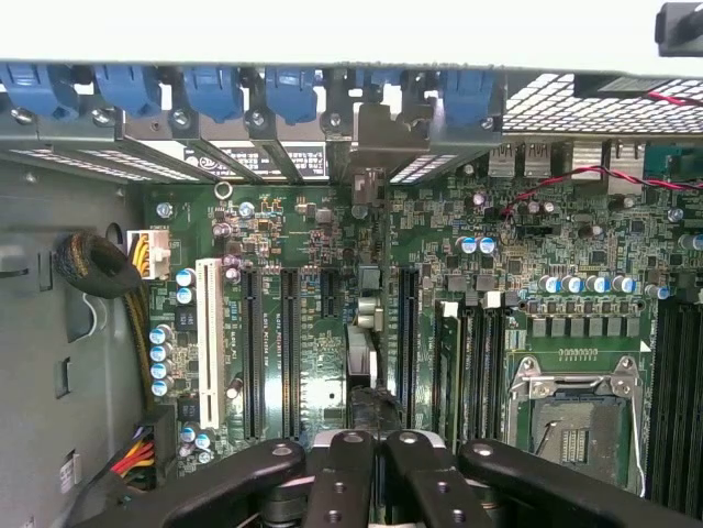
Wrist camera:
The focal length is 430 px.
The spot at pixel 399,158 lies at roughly 13.0cm from the camera.
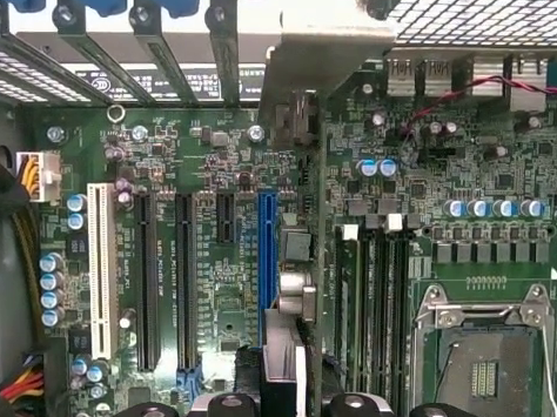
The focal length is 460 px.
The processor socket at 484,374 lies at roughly 24.7cm from the camera.
